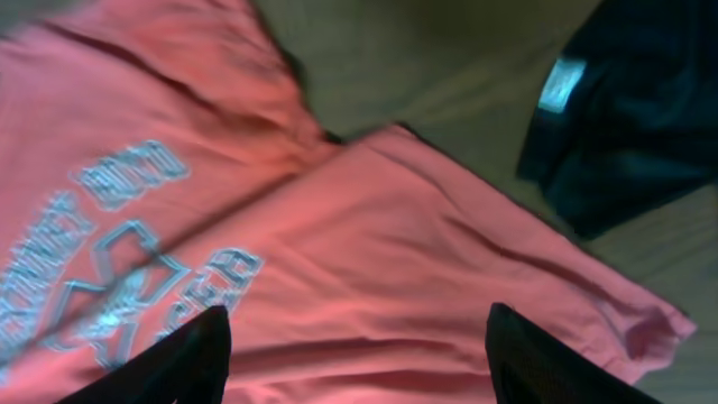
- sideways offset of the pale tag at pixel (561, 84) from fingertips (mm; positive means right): +172
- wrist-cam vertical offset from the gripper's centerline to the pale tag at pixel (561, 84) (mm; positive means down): -33
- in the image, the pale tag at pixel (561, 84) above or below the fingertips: above
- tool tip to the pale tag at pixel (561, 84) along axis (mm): 248
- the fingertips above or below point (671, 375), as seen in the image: above
